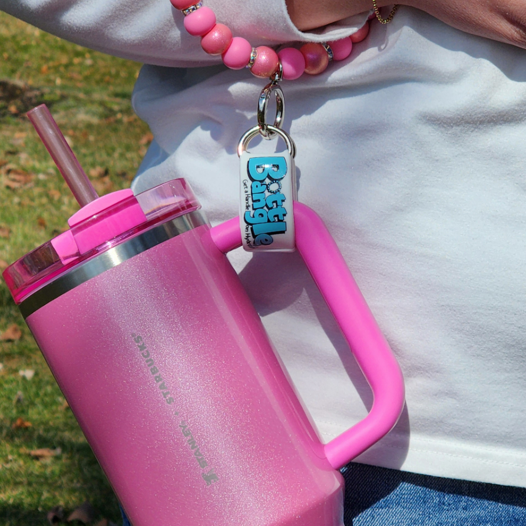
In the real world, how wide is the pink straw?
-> 10 mm
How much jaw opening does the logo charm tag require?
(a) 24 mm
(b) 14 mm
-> a
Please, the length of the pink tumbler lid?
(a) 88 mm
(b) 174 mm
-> a
